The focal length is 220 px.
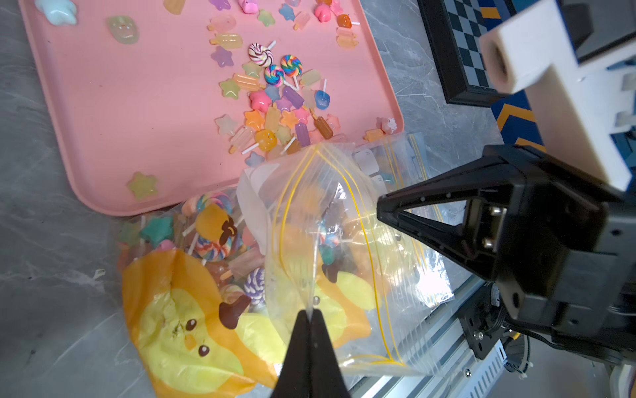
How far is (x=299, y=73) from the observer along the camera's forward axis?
0.929 feet

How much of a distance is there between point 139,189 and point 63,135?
0.200ft

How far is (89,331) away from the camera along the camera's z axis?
0.162 metres

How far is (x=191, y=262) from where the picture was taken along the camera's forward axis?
0.152 meters

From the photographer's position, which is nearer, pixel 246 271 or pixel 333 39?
pixel 246 271

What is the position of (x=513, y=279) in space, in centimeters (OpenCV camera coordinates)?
(11.1, 4.3, 12.2)

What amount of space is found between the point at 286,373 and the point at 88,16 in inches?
11.95

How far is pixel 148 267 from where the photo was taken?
0.495 feet

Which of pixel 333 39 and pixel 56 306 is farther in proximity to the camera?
pixel 333 39

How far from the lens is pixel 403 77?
38.5 cm

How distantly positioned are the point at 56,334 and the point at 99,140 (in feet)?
0.445

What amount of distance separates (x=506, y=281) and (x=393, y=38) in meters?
0.407

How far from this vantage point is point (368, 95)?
0.333 metres

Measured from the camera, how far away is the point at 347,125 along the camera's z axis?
303 mm

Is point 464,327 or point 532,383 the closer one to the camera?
point 464,327

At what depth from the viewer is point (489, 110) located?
494 mm

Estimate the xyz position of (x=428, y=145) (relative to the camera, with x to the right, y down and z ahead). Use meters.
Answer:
(0.200, -0.080, 0.378)

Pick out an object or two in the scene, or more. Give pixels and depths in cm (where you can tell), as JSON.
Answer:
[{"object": "ziploc bag", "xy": [330, 224]}, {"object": "pink tray", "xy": [120, 120], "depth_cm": 19.2}]
